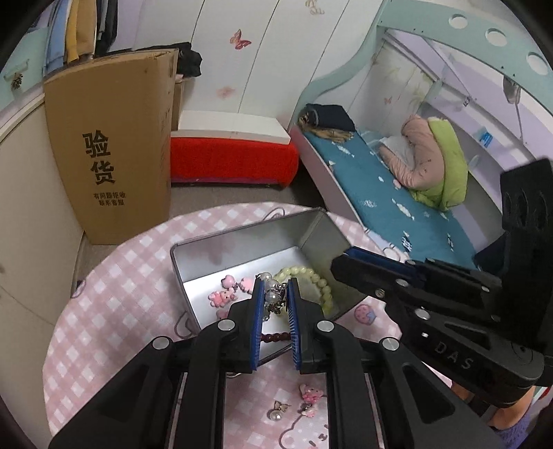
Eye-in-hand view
Question: Which is closer: point (358, 335), point (436, 196)? Answer in a sentence.
Answer: Point (358, 335) is nearer.

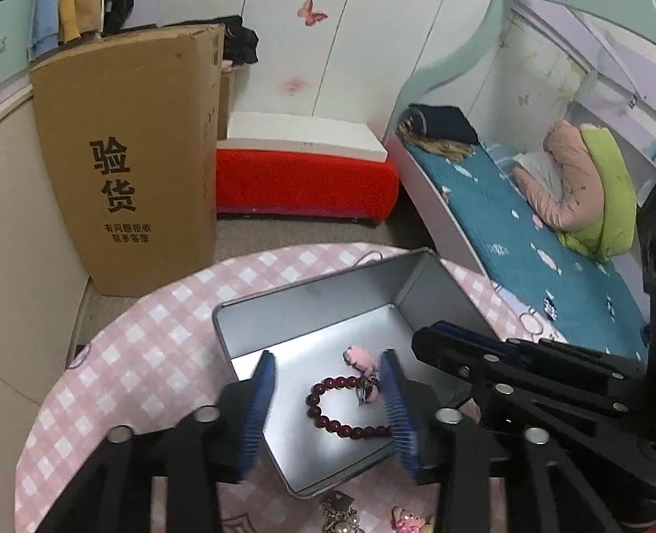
Question: Which is closer: point (450, 458), point (137, 383)? Answer in a sentence.
Answer: Point (450, 458) is nearer.

